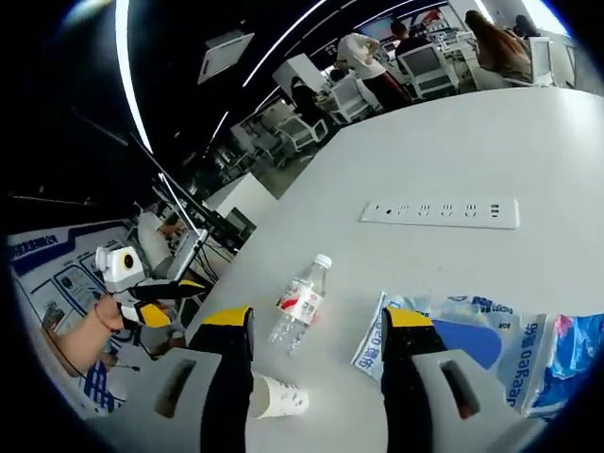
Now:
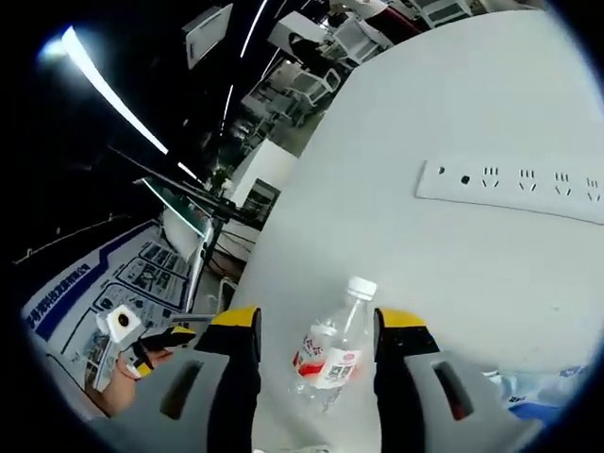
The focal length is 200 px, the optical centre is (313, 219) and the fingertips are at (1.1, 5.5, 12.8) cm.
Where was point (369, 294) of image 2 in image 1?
[327, 264]
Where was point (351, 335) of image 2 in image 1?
[316, 283]
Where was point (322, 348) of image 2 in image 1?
[298, 289]
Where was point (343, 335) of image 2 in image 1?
[311, 282]
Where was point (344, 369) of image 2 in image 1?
[310, 307]
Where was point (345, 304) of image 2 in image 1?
[313, 267]
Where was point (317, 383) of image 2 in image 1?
[293, 313]
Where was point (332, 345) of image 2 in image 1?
[305, 287]
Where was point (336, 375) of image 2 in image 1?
[305, 309]
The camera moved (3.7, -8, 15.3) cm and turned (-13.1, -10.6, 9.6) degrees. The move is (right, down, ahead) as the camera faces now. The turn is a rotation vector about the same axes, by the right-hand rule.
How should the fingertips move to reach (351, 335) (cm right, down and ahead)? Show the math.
Same point in image 1: (316, 283)
Lens distortion: too large to triangulate
Depth by eye ≈ 15.4 cm
Right of the camera ≈ 3.4 cm
Down from the camera ≈ 10.4 cm
From the fingertips = (right, down, depth) - fingertips = (3.4, 10.4, 15.4) - (1.1, 5.5, 12.8) = (2.3, 4.9, 2.6) cm
Between the fingers? no
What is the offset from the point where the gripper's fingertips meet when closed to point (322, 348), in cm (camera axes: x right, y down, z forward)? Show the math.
Same point in image 1: (298, 289)
Lens distortion: too large to triangulate
Depth by eye ≈ 15.1 cm
Right of the camera ≈ 0.8 cm
Down from the camera ≈ 11.6 cm
From the fingertips = (right, down, depth) - fingertips = (0.8, 11.6, 15.1) - (1.1, 5.5, 12.8) = (-0.3, 6.1, 2.3) cm
Between the fingers? no
